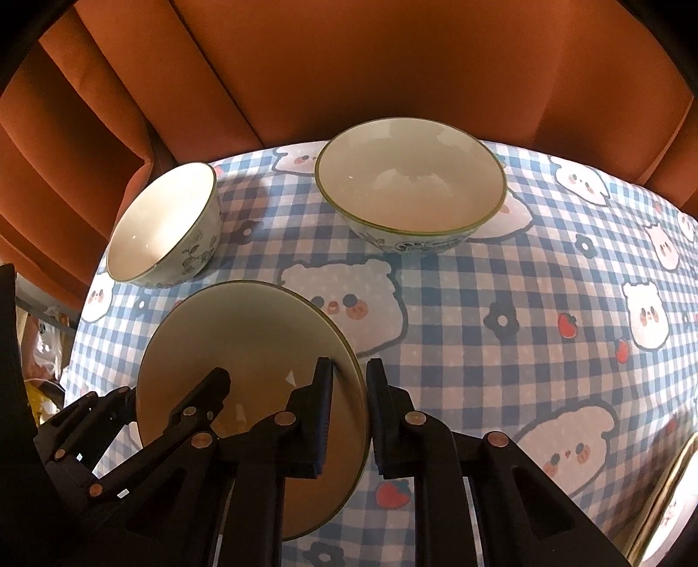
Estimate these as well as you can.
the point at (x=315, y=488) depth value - 9.7 centimetres
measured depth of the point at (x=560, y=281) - 17.9 centimetres
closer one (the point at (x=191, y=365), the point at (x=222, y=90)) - the point at (x=191, y=365)
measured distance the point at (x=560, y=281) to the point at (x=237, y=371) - 25.8 centimetres
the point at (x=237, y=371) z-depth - 14.1 centimetres
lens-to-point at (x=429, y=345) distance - 17.8 centimetres
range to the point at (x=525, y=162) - 23.5 centimetres
